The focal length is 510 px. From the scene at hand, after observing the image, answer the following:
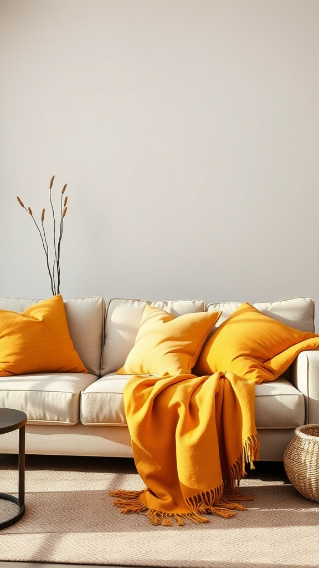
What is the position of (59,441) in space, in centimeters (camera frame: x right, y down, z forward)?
(-52, 82, 263)

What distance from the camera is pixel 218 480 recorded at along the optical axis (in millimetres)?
2244

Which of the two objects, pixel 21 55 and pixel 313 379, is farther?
pixel 21 55

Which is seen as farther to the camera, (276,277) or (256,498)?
(276,277)

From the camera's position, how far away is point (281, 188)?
3.89 metres

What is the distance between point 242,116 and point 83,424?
2.62 m

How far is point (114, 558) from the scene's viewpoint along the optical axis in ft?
5.94

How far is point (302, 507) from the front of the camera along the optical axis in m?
2.23

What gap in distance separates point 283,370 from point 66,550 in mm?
1425

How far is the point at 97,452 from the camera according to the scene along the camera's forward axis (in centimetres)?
260

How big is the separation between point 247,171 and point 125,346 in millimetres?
1701

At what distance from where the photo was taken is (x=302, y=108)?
3873 millimetres

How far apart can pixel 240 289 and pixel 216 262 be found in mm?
281

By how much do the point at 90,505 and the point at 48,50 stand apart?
11.4ft

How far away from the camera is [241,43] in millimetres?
3920

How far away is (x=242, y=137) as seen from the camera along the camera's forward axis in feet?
12.9

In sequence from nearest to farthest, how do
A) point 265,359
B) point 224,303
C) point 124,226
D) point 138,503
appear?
1. point 138,503
2. point 265,359
3. point 224,303
4. point 124,226

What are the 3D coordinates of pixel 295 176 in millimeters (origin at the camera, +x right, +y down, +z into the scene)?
(1043, -827, 3881)

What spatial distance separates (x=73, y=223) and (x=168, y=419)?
7.00 feet

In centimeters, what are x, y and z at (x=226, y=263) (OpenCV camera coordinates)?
(52, -16, 392)

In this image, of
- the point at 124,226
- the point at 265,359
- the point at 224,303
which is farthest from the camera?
the point at 124,226

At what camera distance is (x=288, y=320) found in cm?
308
